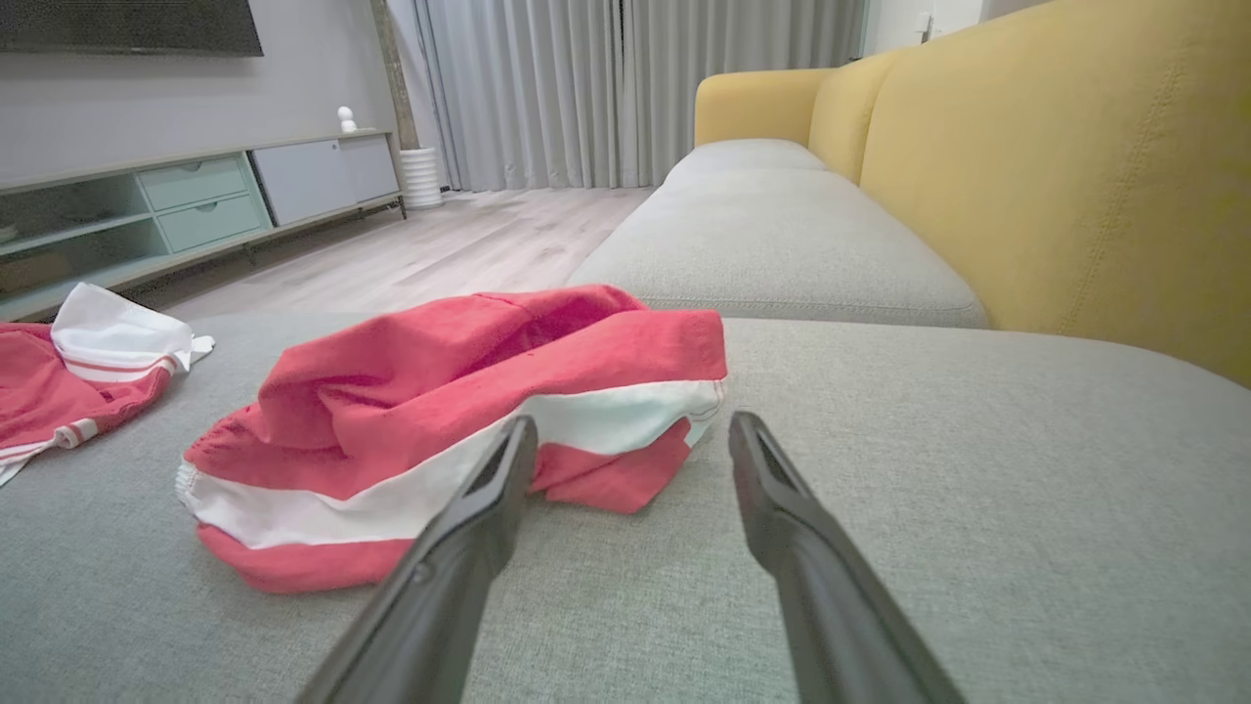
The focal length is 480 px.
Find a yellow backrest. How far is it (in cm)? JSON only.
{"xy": [1057, 148], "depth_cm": 49.8}
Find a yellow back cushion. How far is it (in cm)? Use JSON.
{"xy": [844, 148], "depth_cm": 151.6}
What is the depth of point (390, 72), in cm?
287.9
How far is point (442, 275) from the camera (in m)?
1.883
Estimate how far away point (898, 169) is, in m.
1.030
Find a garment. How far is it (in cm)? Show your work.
Position in the image: (319, 477)
Edges: (184, 501), (723, 354)
Size in pixels = √((723 − 184)² + (501 − 354)²) = 559 px
Real size ≈ 25.9 cm
Distance from the camera = focal length × real size / size in pixels = 480 × 25.9 / 559 = 22.2 cm
